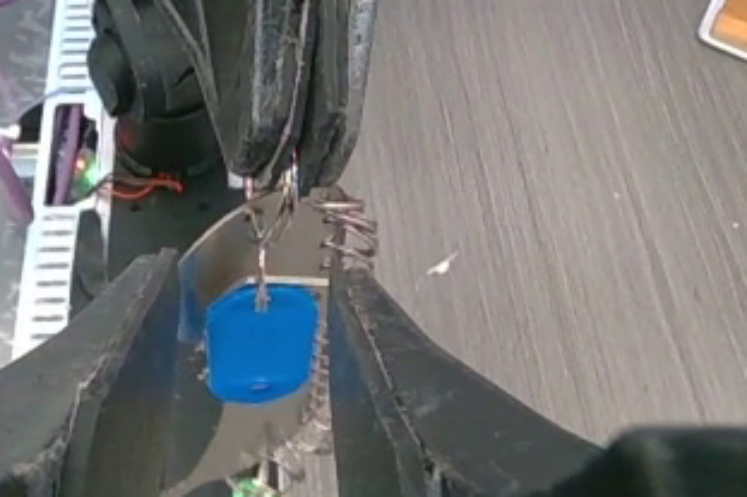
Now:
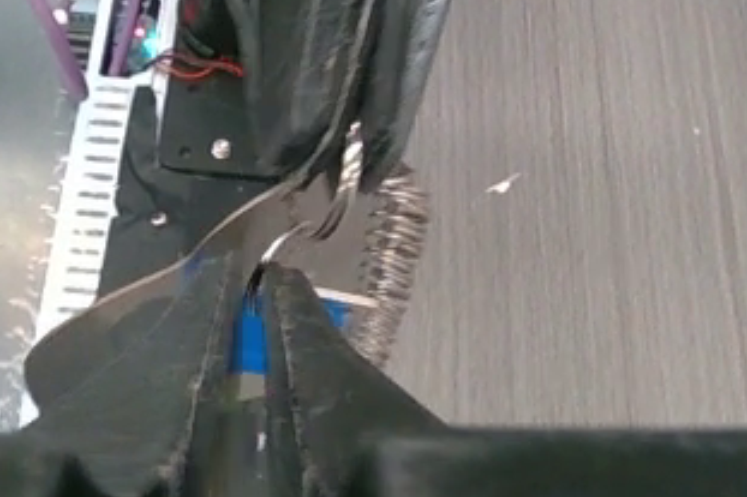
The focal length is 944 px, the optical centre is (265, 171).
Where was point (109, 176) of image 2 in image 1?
[61, 298]
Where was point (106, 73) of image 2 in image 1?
[51, 203]
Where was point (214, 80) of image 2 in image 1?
[155, 198]
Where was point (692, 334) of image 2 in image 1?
[645, 384]
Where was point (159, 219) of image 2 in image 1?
hidden
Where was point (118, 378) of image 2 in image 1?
on the gripper
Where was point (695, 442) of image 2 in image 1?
on the gripper
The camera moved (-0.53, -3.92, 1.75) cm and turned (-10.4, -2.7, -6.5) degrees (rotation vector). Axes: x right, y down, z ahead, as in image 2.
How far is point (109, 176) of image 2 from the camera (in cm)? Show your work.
Same point in image 1: (61, 298)
Lens distortion: small
Corrected for the turn = (61, 298) rotated by (10.4, 2.7, 6.5) degrees = (105, 105)
Parallax in y = 105 − 176 = -71 px
Pixels from centre = 105 − 171 = -66 px
Depth = (focal length × move down − pixels from centre × move ahead) ÷ parallax = (944 × (-3.92) − (-66) × 1.75) ÷ (-71) = (-3700.48 − (-115.5)) ÷ (-71) = -3584.98 ÷ (-71) = 50.5 cm
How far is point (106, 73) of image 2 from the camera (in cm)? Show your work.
Same point in image 1: (51, 203)
Lens distortion: small
Corrected for the turn = (51, 203) rotated by (10.4, 2.7, 6.5) degrees = (102, 9)
Parallax in y = 9 − 73 = -64 px
Pixels from centre = 9 − 171 = -162 px
Depth = (focal length × move down − pixels from centre × move ahead) ÷ parallax = (944 × (-3.92) − (-162) × 1.75) ÷ (-64) = (-3700.48 − (-283.5)) ÷ (-64) = -3416.98 ÷ (-64) = 53.4 cm
